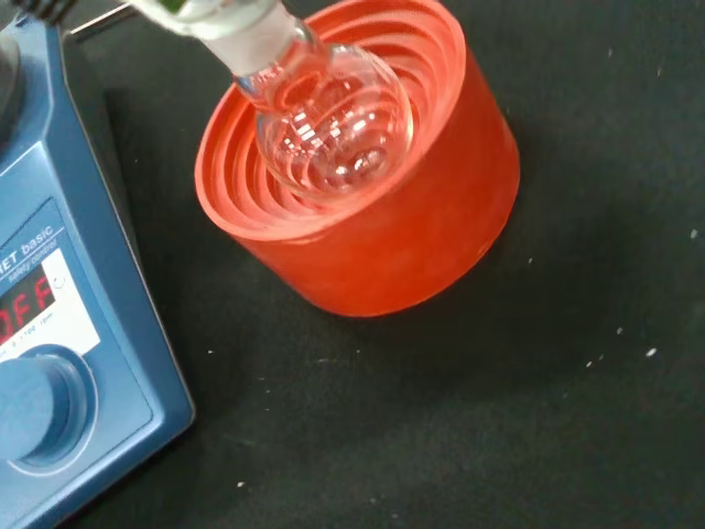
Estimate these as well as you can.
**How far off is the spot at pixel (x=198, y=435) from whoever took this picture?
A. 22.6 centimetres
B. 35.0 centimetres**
A

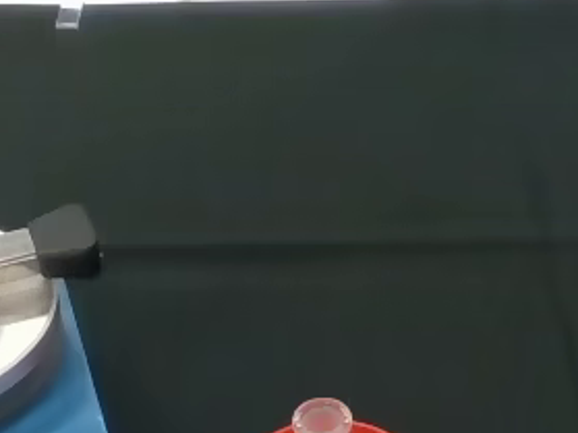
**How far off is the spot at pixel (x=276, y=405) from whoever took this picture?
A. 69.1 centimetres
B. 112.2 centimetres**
A

